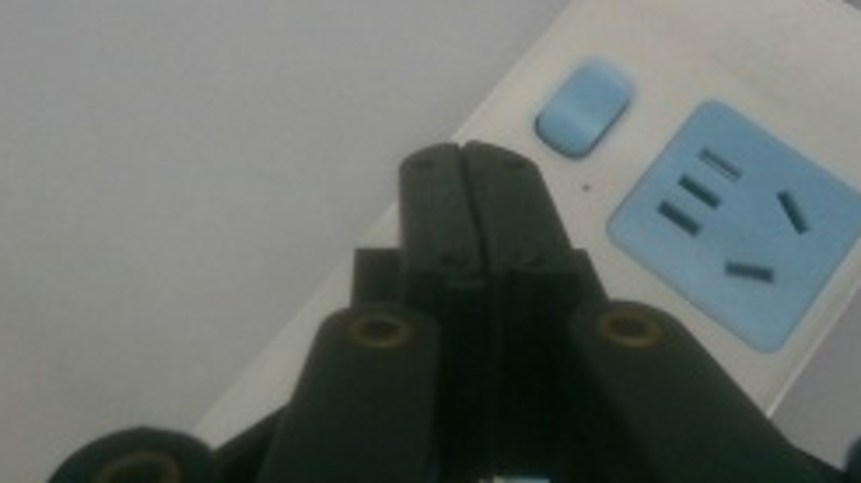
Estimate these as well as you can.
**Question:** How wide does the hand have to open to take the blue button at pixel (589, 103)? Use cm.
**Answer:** approximately 1.1 centimeters

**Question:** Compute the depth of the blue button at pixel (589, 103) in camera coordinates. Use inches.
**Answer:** approximately 5.6 inches

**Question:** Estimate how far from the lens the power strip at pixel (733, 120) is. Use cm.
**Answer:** approximately 13.9 centimeters

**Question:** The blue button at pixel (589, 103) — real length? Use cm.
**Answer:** approximately 1.8 centimeters

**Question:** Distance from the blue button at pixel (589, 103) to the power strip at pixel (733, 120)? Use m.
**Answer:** approximately 0.026 meters

